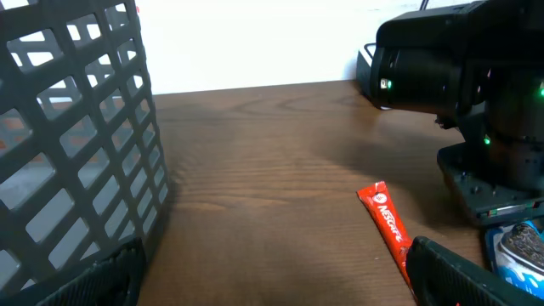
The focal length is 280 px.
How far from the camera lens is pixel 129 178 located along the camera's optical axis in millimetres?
208

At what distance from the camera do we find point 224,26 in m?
0.522

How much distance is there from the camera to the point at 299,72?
23.19 inches

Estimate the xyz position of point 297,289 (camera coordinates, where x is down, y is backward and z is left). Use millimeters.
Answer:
(121, -244, -21)

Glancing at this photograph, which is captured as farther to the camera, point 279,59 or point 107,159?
point 279,59

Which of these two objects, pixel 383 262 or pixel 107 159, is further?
pixel 383 262

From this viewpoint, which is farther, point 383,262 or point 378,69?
point 383,262

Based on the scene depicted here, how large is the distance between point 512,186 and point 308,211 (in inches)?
7.26

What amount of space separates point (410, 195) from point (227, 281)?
231 millimetres

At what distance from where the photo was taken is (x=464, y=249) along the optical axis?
270mm

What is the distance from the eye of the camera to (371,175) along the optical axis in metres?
0.360

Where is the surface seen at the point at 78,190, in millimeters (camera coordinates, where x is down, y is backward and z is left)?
(21, -153, 109)

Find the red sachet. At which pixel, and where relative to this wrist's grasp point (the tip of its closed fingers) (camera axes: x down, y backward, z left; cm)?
[387,223], offset (3.8, -19.0, -11.8)

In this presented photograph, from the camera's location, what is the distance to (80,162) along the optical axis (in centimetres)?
15.2

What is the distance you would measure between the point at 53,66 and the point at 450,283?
0.180 metres

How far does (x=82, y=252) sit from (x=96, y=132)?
72 mm

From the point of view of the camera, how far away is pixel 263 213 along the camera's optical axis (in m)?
0.315

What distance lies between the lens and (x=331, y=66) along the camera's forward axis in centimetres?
58.6
